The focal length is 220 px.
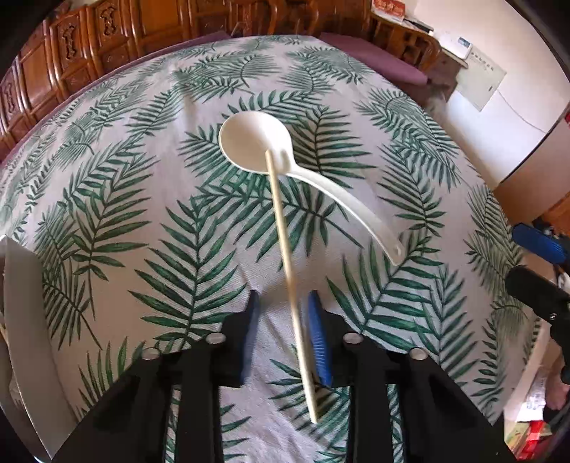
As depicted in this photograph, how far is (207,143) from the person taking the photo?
0.176 metres

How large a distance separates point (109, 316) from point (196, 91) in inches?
10.49

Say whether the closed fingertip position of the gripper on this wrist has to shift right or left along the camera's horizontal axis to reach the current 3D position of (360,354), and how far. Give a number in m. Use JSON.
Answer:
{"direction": "right", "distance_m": 0.027}

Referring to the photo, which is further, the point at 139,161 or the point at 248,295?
the point at 139,161

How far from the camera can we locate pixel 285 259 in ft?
0.447

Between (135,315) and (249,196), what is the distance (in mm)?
118

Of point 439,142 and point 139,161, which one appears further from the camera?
point 439,142

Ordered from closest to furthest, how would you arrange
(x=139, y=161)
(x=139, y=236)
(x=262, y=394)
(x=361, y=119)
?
(x=262, y=394), (x=139, y=236), (x=139, y=161), (x=361, y=119)

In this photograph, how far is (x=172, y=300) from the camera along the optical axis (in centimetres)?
12.3

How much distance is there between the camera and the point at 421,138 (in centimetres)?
22.1

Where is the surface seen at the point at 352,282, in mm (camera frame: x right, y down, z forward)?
(45, 27, 140)

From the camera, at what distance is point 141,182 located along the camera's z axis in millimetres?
154

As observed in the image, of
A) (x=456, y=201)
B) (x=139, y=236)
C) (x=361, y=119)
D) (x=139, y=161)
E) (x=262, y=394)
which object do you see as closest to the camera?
(x=262, y=394)

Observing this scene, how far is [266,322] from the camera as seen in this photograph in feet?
0.408

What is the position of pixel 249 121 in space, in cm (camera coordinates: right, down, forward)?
(-2.9, -9.8, 15.7)

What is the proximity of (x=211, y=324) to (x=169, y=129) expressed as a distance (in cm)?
19.2

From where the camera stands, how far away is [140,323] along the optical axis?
11.4 cm

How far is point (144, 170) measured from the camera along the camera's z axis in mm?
159

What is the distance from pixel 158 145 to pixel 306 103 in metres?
0.167

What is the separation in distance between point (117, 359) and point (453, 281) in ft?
0.880

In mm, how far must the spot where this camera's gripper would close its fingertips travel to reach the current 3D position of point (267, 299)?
11

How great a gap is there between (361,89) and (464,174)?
0.190 metres

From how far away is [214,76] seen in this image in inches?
9.26

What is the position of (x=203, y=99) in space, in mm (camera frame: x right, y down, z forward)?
(-97, -170, 207)

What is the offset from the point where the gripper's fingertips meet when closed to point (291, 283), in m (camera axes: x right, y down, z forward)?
(0.004, -0.010, 0.001)

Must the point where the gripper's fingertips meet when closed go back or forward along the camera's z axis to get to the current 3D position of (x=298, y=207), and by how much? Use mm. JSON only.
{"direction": "forward", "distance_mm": 27}

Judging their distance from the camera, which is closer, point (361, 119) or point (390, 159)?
point (390, 159)
